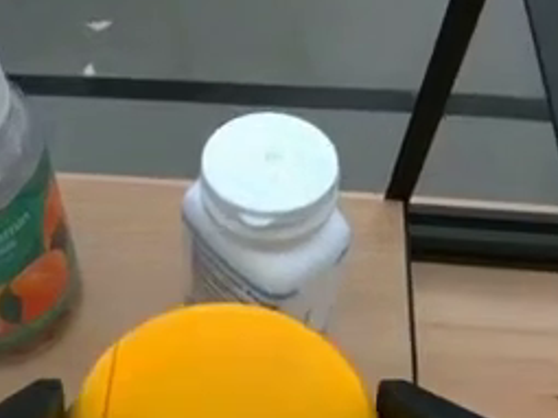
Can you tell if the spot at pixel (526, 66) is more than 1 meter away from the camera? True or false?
True.
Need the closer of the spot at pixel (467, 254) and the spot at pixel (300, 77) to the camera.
spot at pixel (467, 254)
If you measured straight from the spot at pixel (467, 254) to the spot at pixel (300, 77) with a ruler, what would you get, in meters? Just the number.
1.39
